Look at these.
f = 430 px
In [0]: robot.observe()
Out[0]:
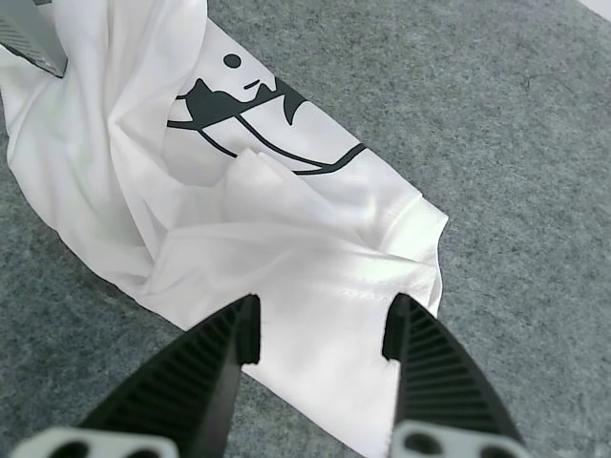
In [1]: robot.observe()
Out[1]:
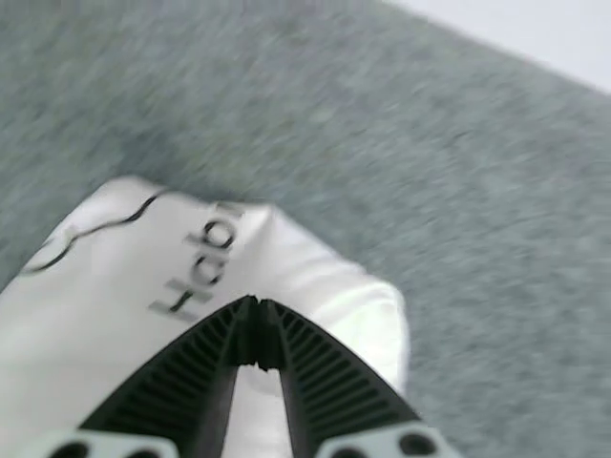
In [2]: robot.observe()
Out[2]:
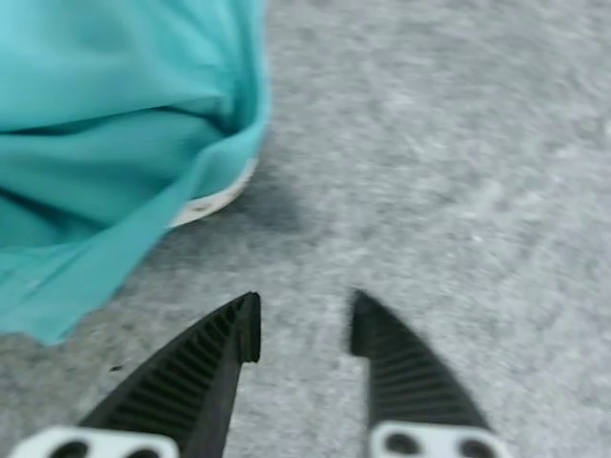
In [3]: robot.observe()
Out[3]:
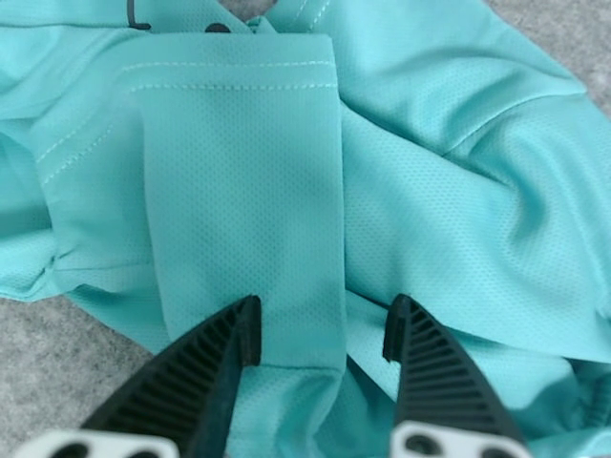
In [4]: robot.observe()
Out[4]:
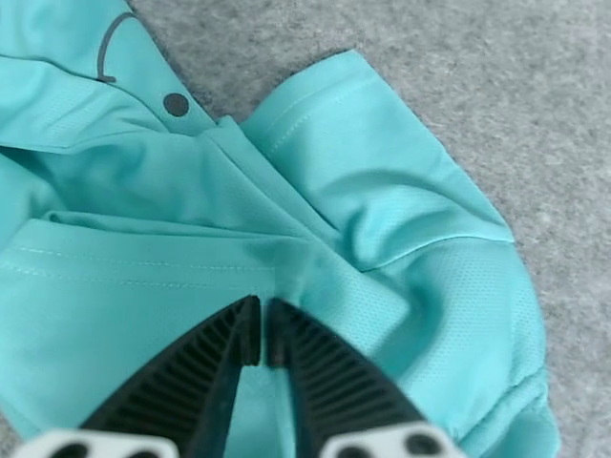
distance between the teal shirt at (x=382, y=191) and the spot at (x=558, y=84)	9.6 centimetres
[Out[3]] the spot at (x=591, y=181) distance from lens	13.6 centimetres
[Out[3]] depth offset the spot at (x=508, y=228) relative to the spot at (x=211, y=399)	4.8 centimetres
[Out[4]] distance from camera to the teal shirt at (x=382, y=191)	14.5 centimetres
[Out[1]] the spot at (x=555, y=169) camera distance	24.2 centimetres
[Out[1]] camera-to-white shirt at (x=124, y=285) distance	16.0 centimetres
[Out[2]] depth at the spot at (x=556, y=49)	15.3 centimetres
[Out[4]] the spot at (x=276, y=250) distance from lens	13.8 centimetres
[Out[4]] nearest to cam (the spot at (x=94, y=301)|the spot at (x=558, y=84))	the spot at (x=94, y=301)
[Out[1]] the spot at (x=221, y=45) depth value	26.1 centimetres
